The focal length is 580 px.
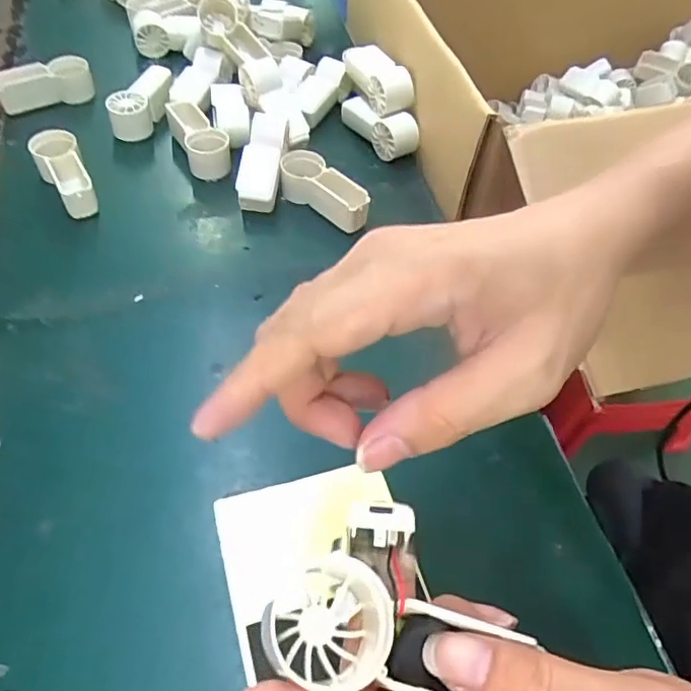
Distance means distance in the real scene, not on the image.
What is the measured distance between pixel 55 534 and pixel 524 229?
1.015 feet

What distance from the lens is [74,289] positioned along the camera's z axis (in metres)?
0.454

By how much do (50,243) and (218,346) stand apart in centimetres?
18.8

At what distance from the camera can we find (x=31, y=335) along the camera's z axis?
428mm

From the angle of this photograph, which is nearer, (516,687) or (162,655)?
(516,687)

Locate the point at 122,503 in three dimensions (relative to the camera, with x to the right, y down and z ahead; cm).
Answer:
(-13.6, 9.7, 35.1)

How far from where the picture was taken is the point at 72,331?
17.00 inches

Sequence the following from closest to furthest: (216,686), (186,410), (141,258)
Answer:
(216,686) → (186,410) → (141,258)

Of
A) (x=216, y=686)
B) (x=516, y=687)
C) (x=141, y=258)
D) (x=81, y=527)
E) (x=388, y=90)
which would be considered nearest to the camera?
(x=516, y=687)

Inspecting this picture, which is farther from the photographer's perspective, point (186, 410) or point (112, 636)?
point (186, 410)

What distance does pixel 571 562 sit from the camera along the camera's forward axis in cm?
35.8

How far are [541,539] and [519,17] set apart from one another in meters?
0.864

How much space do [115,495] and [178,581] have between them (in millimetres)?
66

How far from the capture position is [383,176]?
558 millimetres

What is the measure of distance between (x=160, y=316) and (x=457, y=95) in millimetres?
372

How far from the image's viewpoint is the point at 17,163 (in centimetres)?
54.1

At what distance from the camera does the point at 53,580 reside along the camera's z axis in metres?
0.325

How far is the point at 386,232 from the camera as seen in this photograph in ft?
0.665

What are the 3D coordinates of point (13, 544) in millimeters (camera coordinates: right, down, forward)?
(-194, 116, 334)

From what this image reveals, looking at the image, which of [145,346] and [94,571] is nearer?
[94,571]

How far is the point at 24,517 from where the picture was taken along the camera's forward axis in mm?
342

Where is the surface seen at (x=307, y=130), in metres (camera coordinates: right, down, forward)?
(-0.037, -0.212, 0.569)

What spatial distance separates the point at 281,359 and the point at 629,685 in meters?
0.140
